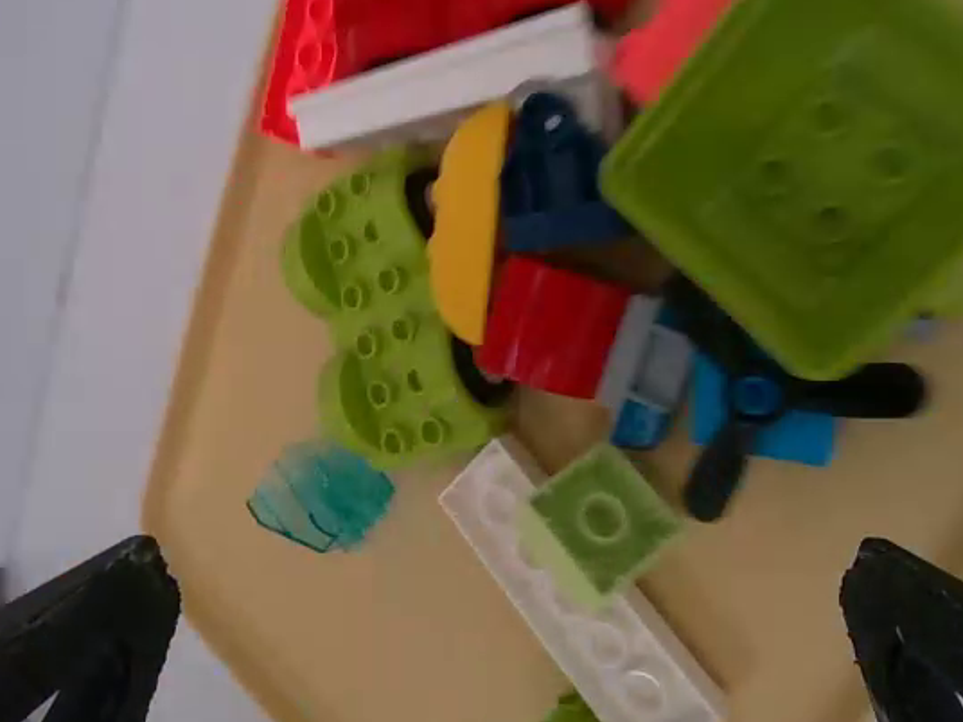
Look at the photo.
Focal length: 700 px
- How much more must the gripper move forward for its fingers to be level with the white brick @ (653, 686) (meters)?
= 0.057
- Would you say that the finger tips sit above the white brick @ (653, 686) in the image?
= yes
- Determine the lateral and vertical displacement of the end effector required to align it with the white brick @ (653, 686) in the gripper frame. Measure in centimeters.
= 4.1 right / 10.0 down
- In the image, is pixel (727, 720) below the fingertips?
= yes
